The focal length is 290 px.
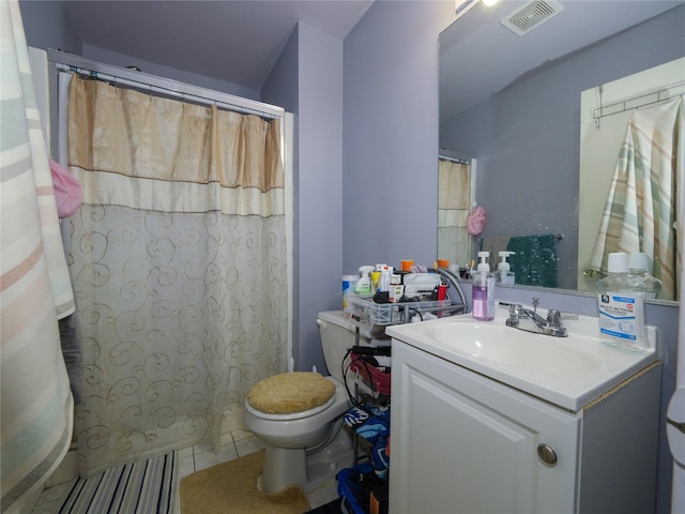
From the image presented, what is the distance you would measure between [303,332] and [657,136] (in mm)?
1638

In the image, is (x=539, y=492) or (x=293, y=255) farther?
(x=293, y=255)

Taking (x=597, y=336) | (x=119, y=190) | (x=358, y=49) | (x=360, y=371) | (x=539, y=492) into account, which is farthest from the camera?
(x=358, y=49)

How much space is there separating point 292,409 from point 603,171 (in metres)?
1.31

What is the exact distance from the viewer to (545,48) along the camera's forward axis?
3.05 ft

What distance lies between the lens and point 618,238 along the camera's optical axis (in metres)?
0.79

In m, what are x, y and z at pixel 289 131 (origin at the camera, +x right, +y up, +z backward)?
(-0.32, 0.76, -1.76)

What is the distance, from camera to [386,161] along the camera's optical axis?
1.52 m

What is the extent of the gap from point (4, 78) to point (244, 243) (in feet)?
4.09

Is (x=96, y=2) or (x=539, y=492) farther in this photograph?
(x=96, y=2)

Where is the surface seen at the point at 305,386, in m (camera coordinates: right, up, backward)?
(-0.16, -0.57, -1.29)

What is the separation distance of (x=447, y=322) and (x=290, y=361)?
117 cm

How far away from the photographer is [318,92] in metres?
1.79

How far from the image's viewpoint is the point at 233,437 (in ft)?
5.47

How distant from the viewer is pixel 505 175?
1.04m

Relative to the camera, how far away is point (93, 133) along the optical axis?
131cm

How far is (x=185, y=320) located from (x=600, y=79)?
1.92m

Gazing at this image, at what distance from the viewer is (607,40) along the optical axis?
800mm

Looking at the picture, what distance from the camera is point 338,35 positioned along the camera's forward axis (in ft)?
6.00

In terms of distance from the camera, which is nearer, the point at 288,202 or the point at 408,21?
the point at 408,21

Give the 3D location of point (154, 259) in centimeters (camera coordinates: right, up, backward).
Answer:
(-96, -1, -148)

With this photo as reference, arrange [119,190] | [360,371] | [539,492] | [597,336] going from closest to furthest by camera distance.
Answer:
[539,492] → [597,336] → [360,371] → [119,190]

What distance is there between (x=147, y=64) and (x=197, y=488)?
8.92 ft
